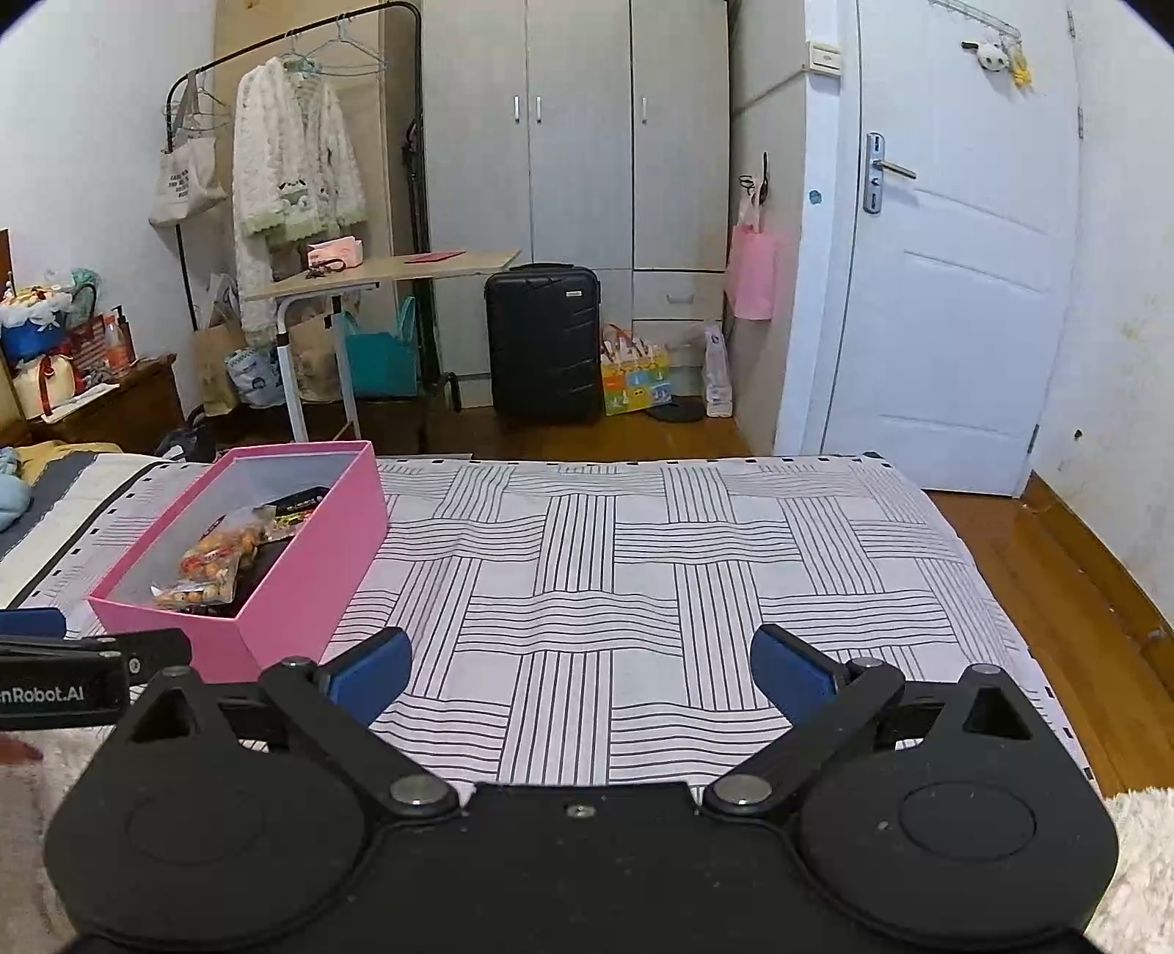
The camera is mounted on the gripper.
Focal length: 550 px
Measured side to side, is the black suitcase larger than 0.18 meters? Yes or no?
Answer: yes
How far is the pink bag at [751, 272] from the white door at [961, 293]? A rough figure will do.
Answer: 0.6 meters
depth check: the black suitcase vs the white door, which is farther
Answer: the black suitcase
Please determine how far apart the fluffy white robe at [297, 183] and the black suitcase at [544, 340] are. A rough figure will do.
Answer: 1.0 meters
